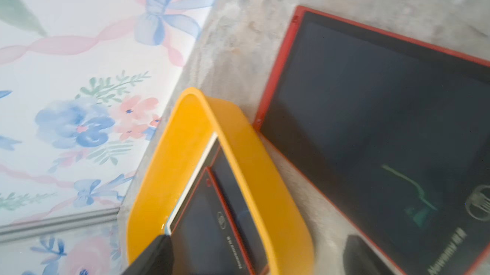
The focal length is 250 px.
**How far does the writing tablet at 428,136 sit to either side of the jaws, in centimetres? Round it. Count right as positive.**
+12

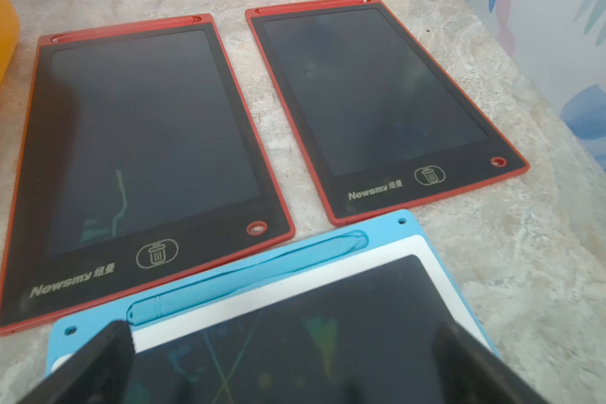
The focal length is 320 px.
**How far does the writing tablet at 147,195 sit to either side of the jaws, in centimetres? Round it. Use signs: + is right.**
-8

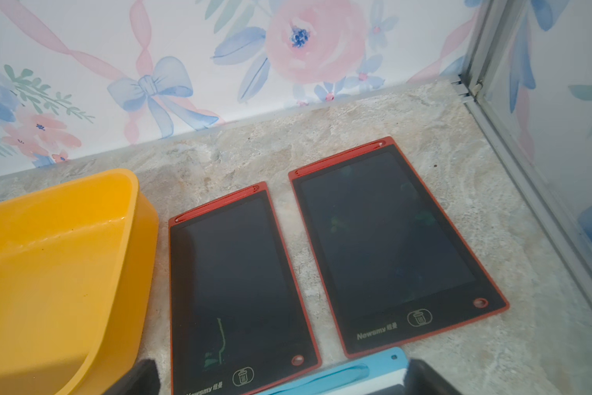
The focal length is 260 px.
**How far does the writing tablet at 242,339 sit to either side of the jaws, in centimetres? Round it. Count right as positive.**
-4

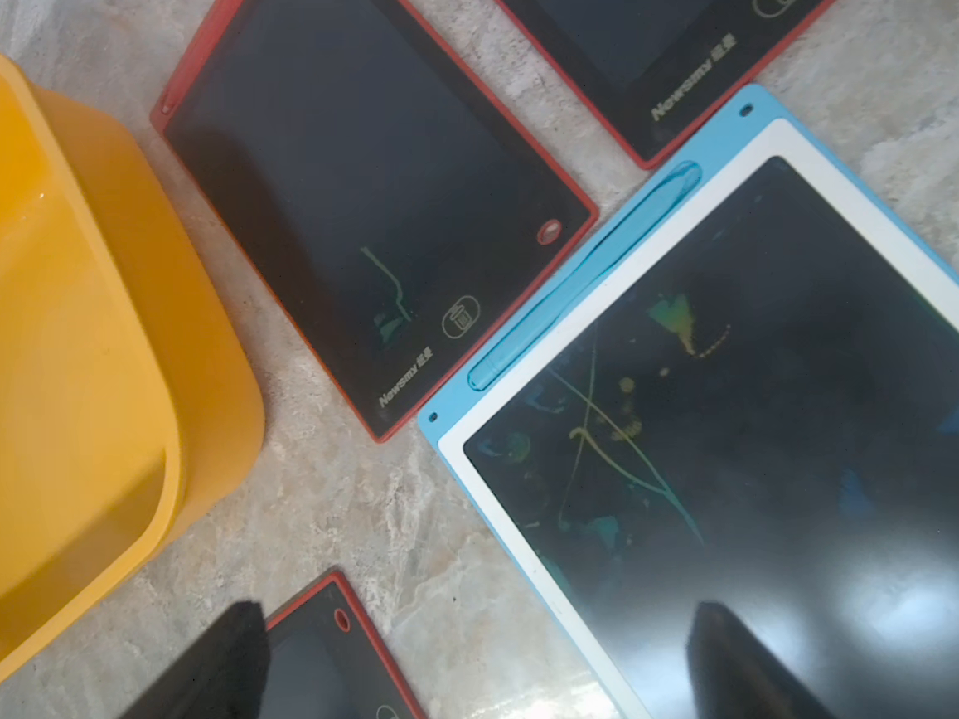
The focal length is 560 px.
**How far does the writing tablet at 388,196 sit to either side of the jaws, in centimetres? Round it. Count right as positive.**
-5

